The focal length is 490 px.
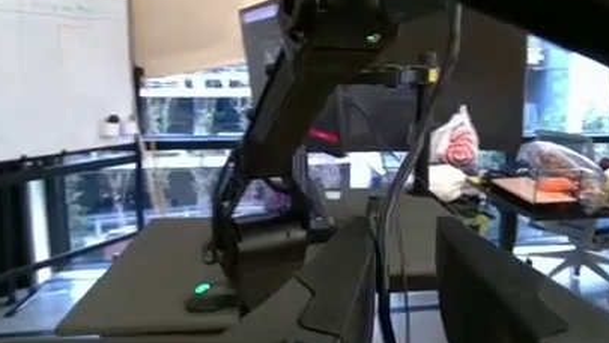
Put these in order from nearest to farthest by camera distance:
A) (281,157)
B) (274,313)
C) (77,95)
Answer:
(274,313) < (281,157) < (77,95)

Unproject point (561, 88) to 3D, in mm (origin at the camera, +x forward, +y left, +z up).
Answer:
(3339, -1883, 610)

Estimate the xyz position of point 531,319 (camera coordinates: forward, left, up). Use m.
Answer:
(0.059, -0.029, -0.019)

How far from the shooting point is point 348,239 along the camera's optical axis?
0.300 feet

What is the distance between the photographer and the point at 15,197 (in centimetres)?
272.4

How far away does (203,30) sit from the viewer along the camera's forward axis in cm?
301.2

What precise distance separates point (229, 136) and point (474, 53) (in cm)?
171.2

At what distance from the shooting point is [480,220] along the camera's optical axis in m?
2.88

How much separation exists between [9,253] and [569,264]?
328.3 centimetres

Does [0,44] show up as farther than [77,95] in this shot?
No

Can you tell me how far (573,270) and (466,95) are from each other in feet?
4.48

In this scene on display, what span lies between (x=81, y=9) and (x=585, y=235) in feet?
10.57

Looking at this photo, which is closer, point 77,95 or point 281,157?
point 281,157

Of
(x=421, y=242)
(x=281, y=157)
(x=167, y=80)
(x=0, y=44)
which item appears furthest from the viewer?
(x=167, y=80)

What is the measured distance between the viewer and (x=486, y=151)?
3263 millimetres

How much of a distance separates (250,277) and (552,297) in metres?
0.43

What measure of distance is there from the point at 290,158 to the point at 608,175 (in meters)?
2.10

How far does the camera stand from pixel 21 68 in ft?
8.02

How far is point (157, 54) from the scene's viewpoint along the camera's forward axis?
3.02 metres

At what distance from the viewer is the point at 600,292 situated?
287.7 cm

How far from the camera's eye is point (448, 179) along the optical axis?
2.87m

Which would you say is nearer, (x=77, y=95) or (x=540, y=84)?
(x=77, y=95)

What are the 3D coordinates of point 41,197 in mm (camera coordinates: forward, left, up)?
(2929, 1472, -144)
